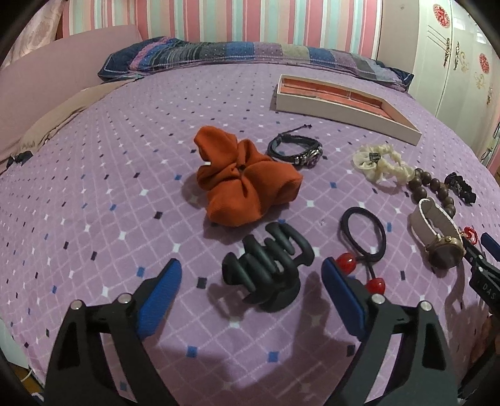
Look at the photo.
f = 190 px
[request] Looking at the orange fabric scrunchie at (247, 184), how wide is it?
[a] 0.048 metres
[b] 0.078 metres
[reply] b
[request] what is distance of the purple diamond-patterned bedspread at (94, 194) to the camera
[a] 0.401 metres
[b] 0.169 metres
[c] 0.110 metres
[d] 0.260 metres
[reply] b
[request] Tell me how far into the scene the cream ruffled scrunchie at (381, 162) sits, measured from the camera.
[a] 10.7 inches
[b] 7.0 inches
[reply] b
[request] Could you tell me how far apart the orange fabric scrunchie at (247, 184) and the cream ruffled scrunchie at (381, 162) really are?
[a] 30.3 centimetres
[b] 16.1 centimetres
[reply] b
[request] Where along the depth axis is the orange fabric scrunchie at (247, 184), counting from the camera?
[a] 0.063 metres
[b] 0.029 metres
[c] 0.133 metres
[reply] c
